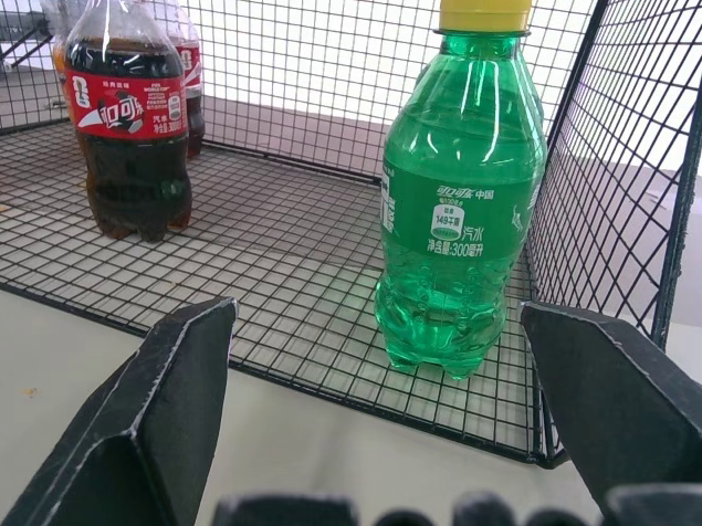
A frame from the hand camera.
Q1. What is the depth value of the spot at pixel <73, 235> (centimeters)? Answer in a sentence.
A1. It's about 28.2 cm away.

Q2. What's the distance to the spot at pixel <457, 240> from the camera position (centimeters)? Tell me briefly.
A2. Looks like 16.6 cm.

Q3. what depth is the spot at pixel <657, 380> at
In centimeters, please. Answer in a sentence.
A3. The depth is 6.5 cm.

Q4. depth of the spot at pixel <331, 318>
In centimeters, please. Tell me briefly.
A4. Close to 24.4 cm.

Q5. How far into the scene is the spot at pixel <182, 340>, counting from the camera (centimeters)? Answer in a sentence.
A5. The camera is 7.2 cm from the spot at pixel <182, 340>.

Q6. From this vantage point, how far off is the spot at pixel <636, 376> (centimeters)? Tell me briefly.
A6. About 6.8 cm.

